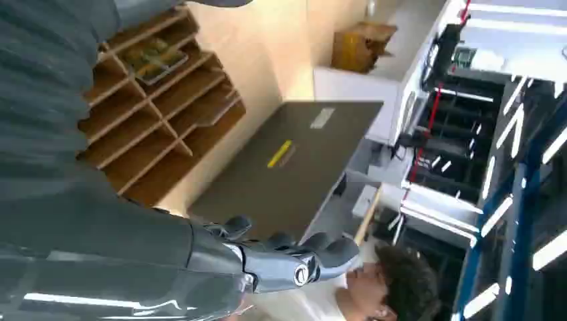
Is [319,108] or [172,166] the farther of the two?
[319,108]

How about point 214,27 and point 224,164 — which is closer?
point 214,27

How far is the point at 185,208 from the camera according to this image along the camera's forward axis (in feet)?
1.837

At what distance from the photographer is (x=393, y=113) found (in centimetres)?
78.9

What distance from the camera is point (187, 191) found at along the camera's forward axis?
1.807ft

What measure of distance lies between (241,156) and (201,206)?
13.2cm

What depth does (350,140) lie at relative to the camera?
49.7cm

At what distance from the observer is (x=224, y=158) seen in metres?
0.608

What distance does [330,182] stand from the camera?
445 mm

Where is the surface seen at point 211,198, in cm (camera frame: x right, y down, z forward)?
(-13.2, 6.5, 53.0)

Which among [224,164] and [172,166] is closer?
[172,166]

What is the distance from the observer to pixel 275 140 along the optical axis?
0.592 metres

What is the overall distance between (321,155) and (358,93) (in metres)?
0.395

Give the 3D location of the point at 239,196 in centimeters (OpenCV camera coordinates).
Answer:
(-7.8, 5.8, 50.3)

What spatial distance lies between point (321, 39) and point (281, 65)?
20.9 cm

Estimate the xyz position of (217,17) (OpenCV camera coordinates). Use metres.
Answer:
(-0.102, -0.224, 0.441)

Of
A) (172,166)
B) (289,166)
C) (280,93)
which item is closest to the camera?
(172,166)

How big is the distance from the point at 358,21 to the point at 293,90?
424 millimetres

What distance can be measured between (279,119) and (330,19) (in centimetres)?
35.3

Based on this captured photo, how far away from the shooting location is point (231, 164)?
0.598 meters

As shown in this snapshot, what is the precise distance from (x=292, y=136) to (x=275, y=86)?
161 millimetres

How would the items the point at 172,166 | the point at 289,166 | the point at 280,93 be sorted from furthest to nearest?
the point at 280,93 > the point at 289,166 > the point at 172,166

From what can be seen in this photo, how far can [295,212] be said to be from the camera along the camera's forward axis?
427mm
